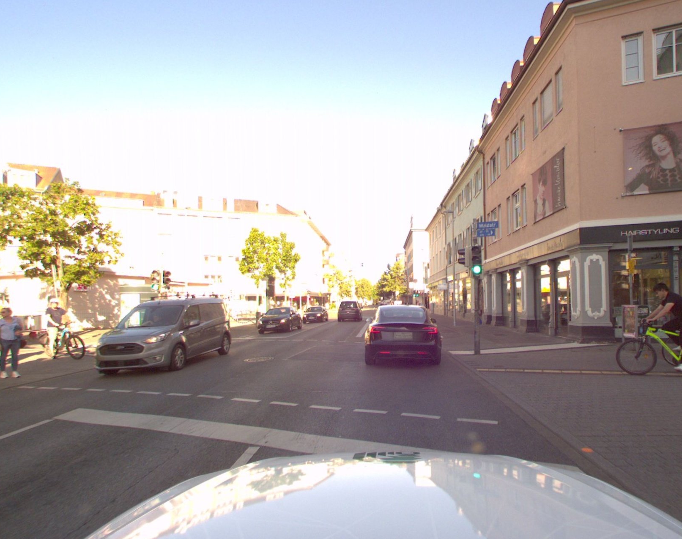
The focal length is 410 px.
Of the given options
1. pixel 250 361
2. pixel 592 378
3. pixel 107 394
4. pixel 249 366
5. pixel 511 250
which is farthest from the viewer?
pixel 511 250

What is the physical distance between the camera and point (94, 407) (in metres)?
6.89

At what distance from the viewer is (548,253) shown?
15538 millimetres

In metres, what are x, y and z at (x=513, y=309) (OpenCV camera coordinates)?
(9.00, 2.07, 20.38)

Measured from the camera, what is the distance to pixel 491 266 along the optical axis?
77.0 feet

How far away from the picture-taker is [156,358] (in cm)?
975

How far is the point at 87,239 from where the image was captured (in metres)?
23.0

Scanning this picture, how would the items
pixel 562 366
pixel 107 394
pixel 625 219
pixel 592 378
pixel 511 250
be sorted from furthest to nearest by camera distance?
pixel 511 250, pixel 625 219, pixel 562 366, pixel 107 394, pixel 592 378

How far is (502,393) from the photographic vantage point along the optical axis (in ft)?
20.7

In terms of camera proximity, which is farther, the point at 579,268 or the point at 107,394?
the point at 579,268

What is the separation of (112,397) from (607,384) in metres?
8.76

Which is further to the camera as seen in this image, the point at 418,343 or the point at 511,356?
the point at 511,356

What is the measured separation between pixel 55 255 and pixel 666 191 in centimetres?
2610

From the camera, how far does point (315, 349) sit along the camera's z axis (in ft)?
45.1

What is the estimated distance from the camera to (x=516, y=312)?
20377mm

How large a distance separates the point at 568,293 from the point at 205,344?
1248 cm

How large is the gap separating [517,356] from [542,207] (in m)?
7.99

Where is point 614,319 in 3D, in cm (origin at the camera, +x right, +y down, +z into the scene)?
(894, 160, 1250)

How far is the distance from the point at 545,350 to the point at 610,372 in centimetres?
369

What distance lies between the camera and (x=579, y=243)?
12.9 meters

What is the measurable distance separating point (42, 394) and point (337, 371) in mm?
5788

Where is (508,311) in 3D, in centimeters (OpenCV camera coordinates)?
(960, 238, 2247)

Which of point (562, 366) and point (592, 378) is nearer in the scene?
point (592, 378)
